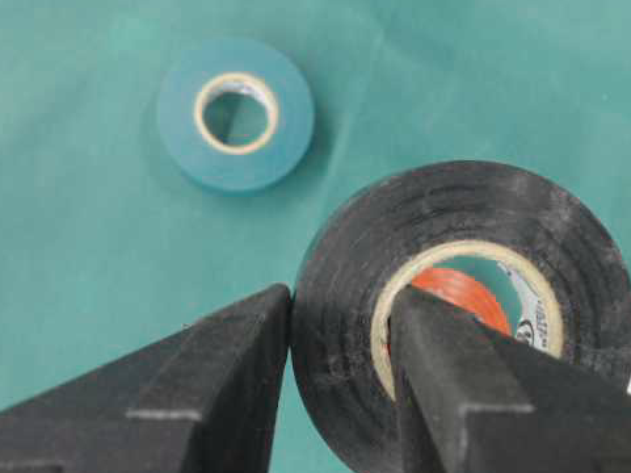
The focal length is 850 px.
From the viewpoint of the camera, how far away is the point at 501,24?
40.8 cm

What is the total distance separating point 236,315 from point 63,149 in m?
0.27

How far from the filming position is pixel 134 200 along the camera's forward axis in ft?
1.25

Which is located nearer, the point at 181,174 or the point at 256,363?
the point at 256,363

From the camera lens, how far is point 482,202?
150 millimetres

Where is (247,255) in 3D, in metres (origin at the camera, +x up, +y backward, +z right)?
(-0.009, -0.390, -0.031)

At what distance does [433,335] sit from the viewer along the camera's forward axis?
4.60 inches

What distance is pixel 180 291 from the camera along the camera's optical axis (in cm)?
38.5

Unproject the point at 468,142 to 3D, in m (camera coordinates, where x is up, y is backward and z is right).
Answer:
(0.044, -0.404, 0.073)

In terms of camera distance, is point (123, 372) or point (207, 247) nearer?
point (123, 372)

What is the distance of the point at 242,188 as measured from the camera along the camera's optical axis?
37.0cm

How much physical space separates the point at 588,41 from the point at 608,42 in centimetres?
1.0

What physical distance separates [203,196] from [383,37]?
0.11 m

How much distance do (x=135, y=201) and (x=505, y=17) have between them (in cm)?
19.4

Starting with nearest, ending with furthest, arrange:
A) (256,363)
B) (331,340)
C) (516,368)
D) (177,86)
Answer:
(516,368)
(256,363)
(331,340)
(177,86)

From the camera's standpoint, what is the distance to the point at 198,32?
38.6cm

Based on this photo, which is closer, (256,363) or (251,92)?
(256,363)

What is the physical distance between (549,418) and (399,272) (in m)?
0.07

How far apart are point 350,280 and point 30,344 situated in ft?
0.85

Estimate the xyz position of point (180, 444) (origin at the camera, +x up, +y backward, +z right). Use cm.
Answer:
(-2.1, -8.4, -1.3)

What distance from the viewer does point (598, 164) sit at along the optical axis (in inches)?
16.15

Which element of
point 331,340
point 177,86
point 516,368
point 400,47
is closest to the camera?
point 516,368

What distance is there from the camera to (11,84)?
14.87 inches
